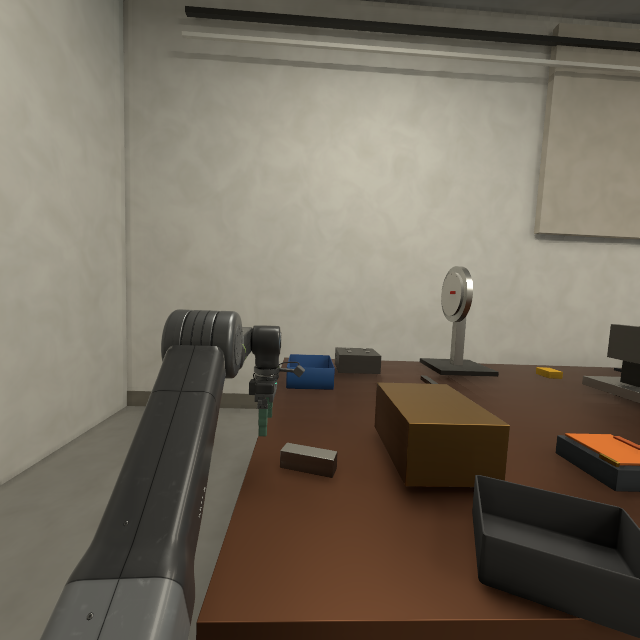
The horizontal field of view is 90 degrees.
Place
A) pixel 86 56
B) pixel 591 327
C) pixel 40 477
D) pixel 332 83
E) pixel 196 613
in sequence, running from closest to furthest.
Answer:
pixel 196 613
pixel 40 477
pixel 86 56
pixel 332 83
pixel 591 327

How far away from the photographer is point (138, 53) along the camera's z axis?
11.203ft

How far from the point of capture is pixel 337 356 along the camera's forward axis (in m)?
1.95

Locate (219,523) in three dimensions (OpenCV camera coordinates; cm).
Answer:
(-60.4, 122.3, 191.2)

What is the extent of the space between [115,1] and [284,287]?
10.984ft

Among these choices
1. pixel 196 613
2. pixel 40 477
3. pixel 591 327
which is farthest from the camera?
pixel 591 327

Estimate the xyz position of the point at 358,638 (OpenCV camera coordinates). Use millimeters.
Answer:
(57, 474, 473)

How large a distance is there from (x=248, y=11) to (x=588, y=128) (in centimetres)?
391.6

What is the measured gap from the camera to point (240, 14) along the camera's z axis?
3.29 meters

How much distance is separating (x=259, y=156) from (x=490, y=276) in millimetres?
3018

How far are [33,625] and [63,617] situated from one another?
1.79m

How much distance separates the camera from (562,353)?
391.4 cm

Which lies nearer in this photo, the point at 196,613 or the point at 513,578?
the point at 513,578

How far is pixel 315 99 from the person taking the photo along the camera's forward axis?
3.53m

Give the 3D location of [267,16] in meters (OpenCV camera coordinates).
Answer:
(-0.545, -3.149, 3.302)

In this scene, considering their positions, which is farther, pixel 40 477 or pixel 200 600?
pixel 40 477

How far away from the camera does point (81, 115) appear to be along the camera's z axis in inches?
111.05

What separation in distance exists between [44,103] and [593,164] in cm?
535.3

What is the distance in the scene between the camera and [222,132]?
138.60 inches

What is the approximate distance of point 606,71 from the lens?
3542 millimetres

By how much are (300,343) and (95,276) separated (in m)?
2.17

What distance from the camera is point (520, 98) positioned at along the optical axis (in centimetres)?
363.2

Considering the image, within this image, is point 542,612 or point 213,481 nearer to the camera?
point 542,612
